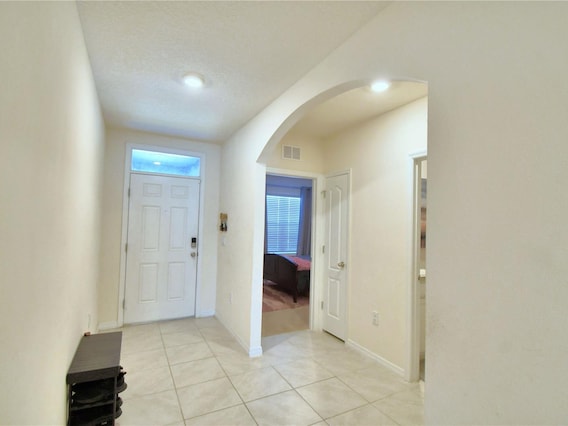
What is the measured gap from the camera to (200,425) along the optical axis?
1.92 meters

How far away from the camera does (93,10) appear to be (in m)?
1.62

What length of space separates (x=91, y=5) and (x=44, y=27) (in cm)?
70

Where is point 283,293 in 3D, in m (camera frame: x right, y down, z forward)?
(0.00, 1.60, 5.74)

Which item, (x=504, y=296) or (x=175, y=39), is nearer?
(x=504, y=296)

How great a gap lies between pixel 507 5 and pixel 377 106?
71.5 inches

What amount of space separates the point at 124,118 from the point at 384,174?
2.93m

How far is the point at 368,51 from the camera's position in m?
1.58

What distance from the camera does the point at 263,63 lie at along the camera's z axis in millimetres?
2080

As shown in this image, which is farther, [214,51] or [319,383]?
[319,383]

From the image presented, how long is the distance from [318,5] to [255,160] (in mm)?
1656

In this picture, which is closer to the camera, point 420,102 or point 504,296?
point 504,296

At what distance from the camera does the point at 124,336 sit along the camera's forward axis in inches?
135

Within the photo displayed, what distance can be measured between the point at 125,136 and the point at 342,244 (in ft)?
10.1

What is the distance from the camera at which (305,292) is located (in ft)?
18.0

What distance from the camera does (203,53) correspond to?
1.98 m

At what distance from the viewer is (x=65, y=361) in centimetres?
157

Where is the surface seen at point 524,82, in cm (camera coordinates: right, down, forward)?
(79, -43, 91)

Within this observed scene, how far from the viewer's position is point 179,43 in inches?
74.0

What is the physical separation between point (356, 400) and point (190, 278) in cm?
275

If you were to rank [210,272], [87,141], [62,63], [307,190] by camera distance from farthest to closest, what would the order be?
[307,190], [210,272], [87,141], [62,63]

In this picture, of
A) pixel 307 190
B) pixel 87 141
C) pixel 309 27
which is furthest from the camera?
pixel 307 190

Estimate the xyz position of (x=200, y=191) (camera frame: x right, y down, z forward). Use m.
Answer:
(-1.19, -0.31, 4.22)
